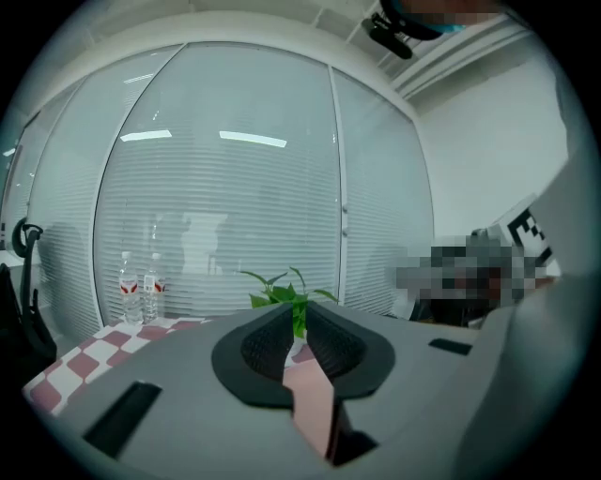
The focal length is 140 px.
farther of the point at (191, 281) and the point at (377, 293) - The point at (377, 293).
depth reading for the point at (282, 162) - 0.532 m.
camera-nearest of the point at (187, 258) and the point at (430, 253) - The point at (187, 258).
measured distance the point at (195, 214) to the point at (191, 281) - 0.238 m.
estimated depth of the point at (399, 309) - 0.799 m.
camera depth of the point at (195, 214) - 0.425 m.
